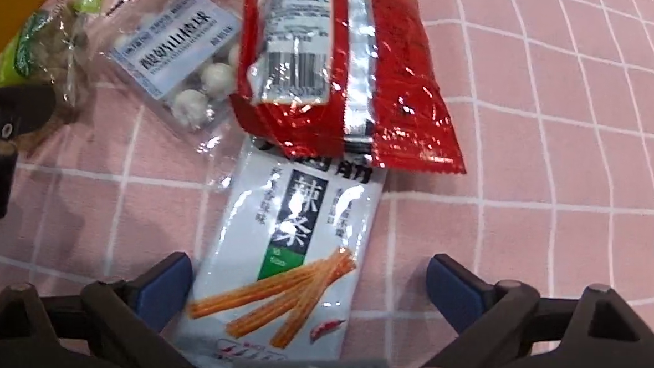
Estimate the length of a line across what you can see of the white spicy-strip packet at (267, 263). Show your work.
Real size: about 5.3 cm
Endpoints: (210, 249), (355, 286)
Apparent size = sqrt((355 - 210)^2 + (286 - 249)^2) = 150 px
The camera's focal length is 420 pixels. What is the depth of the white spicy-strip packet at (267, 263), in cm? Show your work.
Distance = focal length * real size / apparent size = 420 * 5.3 / 150 = 14.8 cm
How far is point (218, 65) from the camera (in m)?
0.169
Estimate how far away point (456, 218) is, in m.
0.160
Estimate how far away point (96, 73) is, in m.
0.182
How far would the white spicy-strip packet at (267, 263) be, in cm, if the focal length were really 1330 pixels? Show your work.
Distance = focal length * real size / apparent size = 1330 * 5.3 / 150 = 47.0 cm
